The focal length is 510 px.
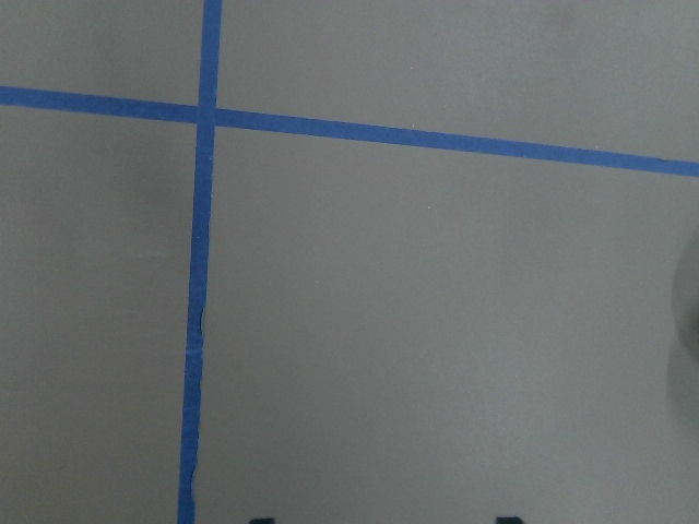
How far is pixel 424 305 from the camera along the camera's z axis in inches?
12.59

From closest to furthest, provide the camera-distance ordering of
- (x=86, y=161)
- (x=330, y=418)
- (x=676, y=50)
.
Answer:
1. (x=86, y=161)
2. (x=330, y=418)
3. (x=676, y=50)

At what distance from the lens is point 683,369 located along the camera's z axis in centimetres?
35.9

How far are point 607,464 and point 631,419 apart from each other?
0.116ft

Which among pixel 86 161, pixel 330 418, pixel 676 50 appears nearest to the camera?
pixel 86 161

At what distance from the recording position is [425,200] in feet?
1.037

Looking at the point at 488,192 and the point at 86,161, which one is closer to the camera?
the point at 86,161

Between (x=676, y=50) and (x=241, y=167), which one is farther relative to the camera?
(x=676, y=50)

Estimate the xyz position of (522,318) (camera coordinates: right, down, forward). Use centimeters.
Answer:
(11.4, 3.6, 33.3)

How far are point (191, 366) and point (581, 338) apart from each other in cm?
25.3

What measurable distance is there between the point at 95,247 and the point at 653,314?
1.189 ft

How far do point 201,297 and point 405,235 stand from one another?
0.128m

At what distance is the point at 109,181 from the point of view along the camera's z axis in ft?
0.918

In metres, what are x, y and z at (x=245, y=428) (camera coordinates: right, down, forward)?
(-0.062, 0.098, 0.302)

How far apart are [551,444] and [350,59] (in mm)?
283

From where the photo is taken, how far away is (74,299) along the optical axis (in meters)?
0.280

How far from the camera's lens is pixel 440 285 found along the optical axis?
0.321 metres

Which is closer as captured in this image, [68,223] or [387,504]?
[68,223]

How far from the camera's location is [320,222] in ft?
0.998

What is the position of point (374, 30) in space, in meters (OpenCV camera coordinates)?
(0.015, -0.141, 0.304)

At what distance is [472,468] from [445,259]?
0.458 ft

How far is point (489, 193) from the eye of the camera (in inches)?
12.77

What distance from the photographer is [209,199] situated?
0.291 m
